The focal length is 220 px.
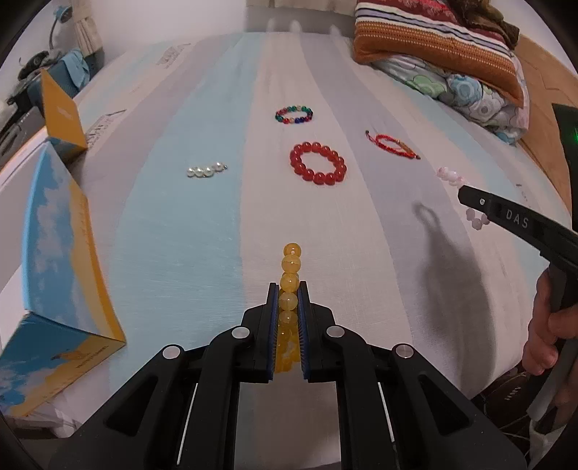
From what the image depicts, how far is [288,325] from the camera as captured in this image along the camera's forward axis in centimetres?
10.7

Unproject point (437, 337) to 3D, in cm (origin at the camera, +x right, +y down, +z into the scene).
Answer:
(15.0, 10.3, 17.2)

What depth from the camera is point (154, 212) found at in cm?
21.8

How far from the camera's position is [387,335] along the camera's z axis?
0.570ft

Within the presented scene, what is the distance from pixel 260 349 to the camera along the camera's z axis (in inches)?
2.75

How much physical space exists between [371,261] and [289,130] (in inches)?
8.99

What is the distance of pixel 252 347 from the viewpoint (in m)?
0.071

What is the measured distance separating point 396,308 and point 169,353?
0.635ft

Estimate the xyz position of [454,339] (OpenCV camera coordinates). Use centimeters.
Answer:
(17.7, 11.0, 17.0)

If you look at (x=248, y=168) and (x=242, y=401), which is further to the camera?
(x=248, y=168)

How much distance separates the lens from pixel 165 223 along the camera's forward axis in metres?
0.213

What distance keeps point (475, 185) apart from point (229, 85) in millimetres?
563

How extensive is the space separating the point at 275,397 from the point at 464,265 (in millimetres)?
260

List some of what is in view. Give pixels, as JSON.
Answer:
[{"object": "yellow bead bracelet", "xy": [290, 268]}, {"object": "open blue-and-yellow box", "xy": [53, 274]}]

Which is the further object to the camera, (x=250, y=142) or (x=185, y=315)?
(x=250, y=142)

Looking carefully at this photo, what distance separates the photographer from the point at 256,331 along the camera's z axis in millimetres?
80

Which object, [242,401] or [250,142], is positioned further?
[250,142]

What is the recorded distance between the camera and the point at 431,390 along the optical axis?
0.045 meters
